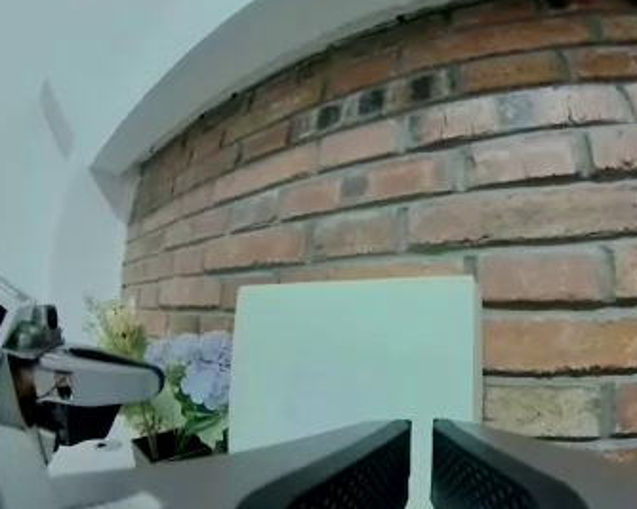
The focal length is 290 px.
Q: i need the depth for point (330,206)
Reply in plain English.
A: Measured from the camera, point (330,206) is 35.4 centimeters away.
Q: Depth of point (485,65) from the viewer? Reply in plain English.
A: In camera coordinates, point (485,65) has a depth of 26.1 centimeters.
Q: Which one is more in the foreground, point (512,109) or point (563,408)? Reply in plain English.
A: In the comparison between point (512,109) and point (563,408), the closer to the camera is point (563,408).
